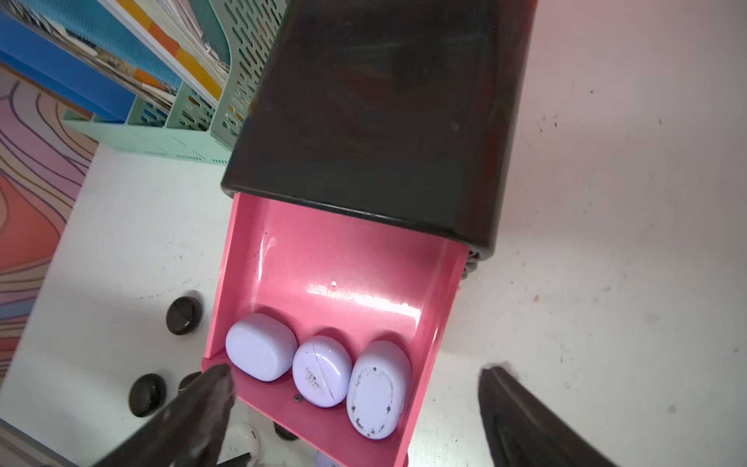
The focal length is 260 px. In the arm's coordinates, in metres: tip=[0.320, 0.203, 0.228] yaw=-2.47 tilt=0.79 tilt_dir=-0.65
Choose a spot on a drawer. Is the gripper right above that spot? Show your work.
Drawer: at (335, 262)
Where the gripper would land: (395, 352)
Error right in the picture ~ -0.049 m
Error up in the picture ~ 0.062 m
Picture right, in the arm's axes = (cos(yaw), sin(yaw)) = (cos(-2.47), sin(-2.47)) = (-0.783, -0.622)
Picture up, in the arm's axes = (-sin(yaw), cos(yaw)) = (0.622, -0.783)
Move = error right * picture right + error up * picture up = -0.049 * (-0.783, -0.622) + 0.062 * (0.622, -0.783) = (0.077, -0.018) m
Goal = tip + move = (0.320, 0.203) + (0.077, -0.018) = (0.397, 0.185) m
Distance to move = sqrt(0.077**2 + (-0.018)**2) = 0.079 m
Lined up (within 0.02 m)? 0.079 >= 0.02, so no
